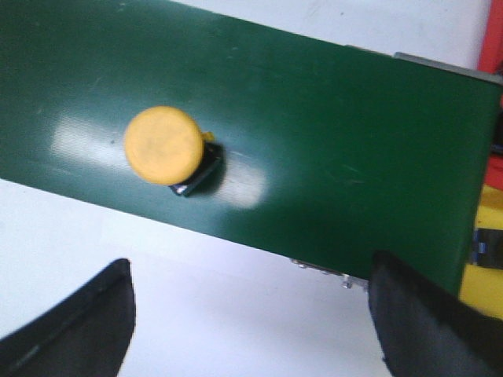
What width must the gripper clear to close on the yellow button at <163, 139>? A rough figure will do. Write numbers in words.

four centimetres

How far off is the yellow button at <163, 139> from whoever took this picture? A rough figure will do. Write numbers in words.

eighteen centimetres

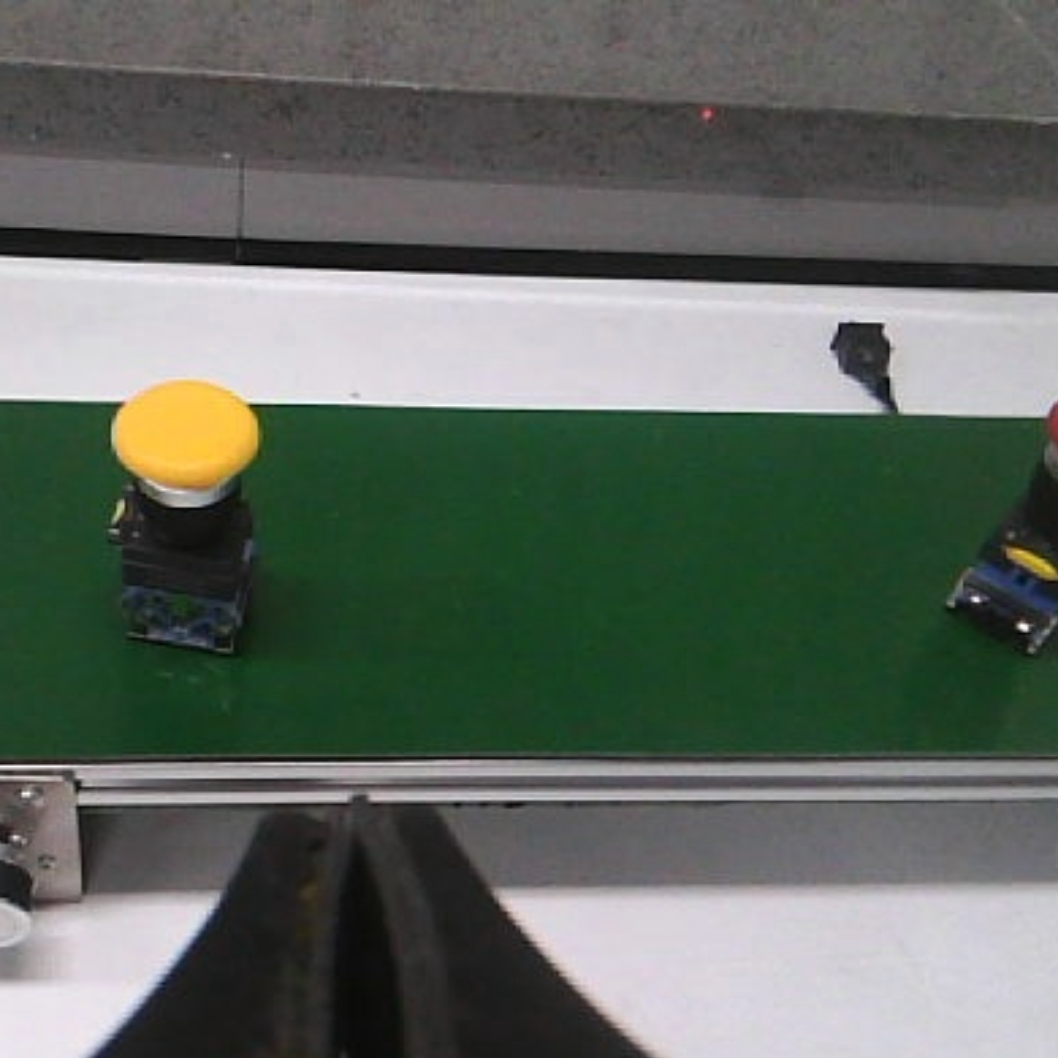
How far off is the yellow button at <185, 432> from whoever took this picture? A rough figure will do. Write numbers in words.

thirty-three centimetres

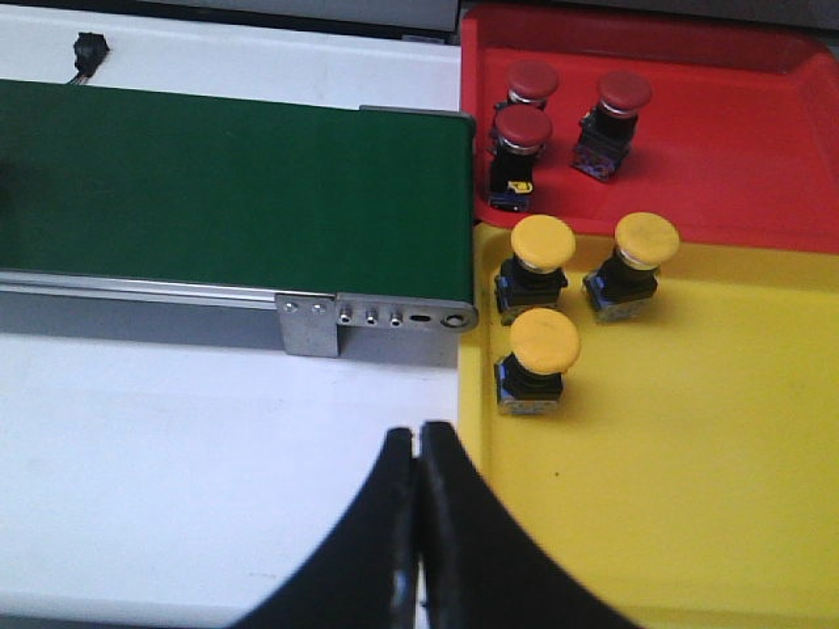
How far off is the yellow button at <543, 334> from whoever took this picture? A rough figure will do. Write numbers in words.

thirty-four centimetres

